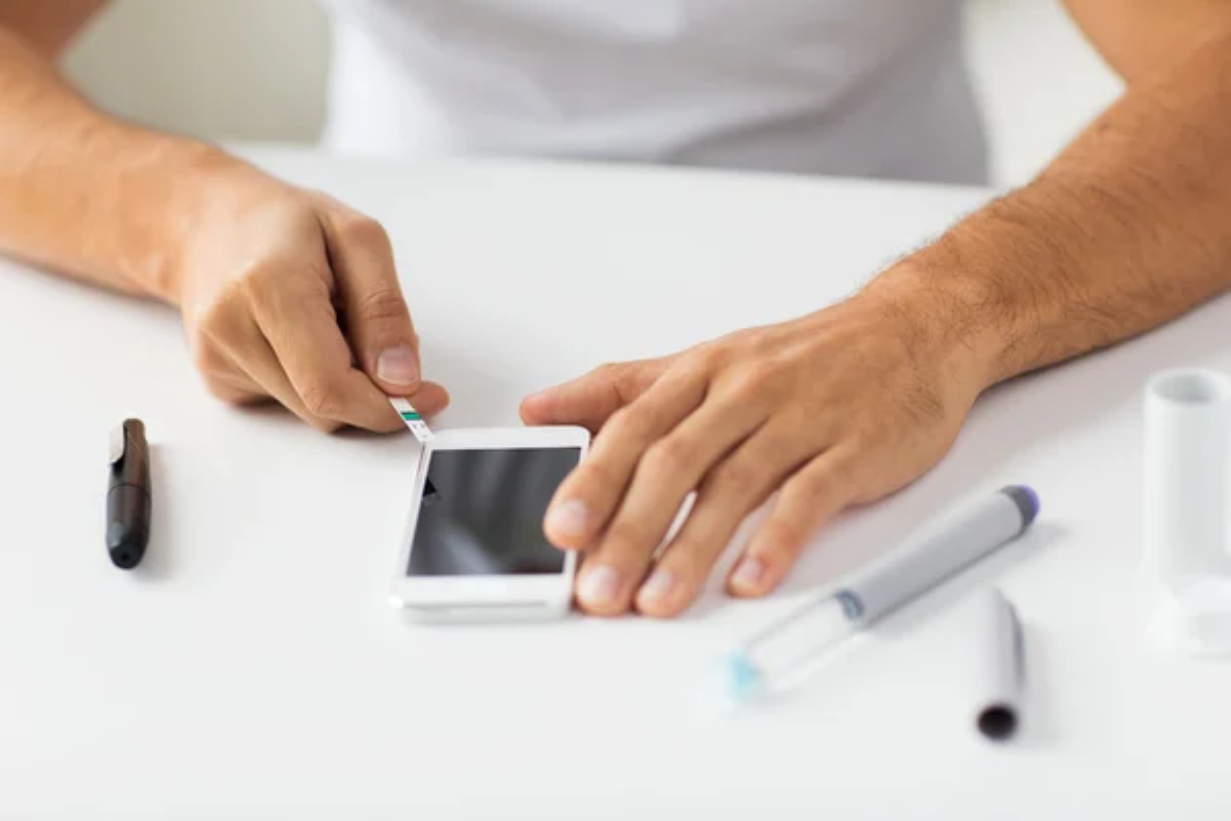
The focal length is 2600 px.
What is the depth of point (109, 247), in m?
1.06
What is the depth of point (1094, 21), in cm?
115.0
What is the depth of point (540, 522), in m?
0.88
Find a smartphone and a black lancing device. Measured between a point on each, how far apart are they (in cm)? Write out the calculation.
Smartphone: at (487, 526), depth ≈ 87.9 cm
Black lancing device: at (128, 495), depth ≈ 91.2 cm
Difference in the image plane ≈ 12.8 cm
Depth difference = 91.2 - 87.9 = 3.3 cm
Straight-line distance = √(difference in the image plane² + depth difference²) = √(12.8² + 3.3²) = 13.2 cm
